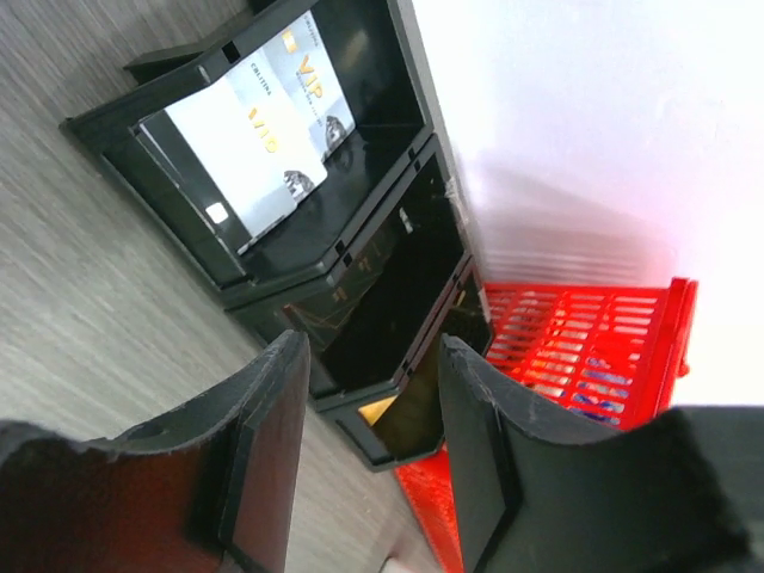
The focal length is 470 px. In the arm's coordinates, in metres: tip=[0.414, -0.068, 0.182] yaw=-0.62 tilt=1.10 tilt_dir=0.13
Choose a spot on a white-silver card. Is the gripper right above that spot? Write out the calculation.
White-silver card: pixel (257, 143)
Where the gripper would land: (109, 282)
Error right in the image ~ 0.071 m
Error up in the image ~ 0.071 m
Image right, in the arm's axes = (cos(yaw), sin(yaw)) = (cos(-0.62), sin(-0.62)) = (0.814, -0.581)
Image up, in the arm's axes = (-sin(yaw), cos(yaw)) = (0.581, 0.814)
Move = error right * image right + error up * image up = 0.071 * (0.814, -0.581) + 0.071 * (0.581, 0.814) = (0.099, 0.017) m
Target = tip + move = (0.414, -0.068) + (0.099, 0.017) = (0.513, -0.051) m
Length of the move = sqrt(0.099**2 + 0.017**2) = 0.100 m
Lined up (within 0.02 m)? 0.100 >= 0.02, so no
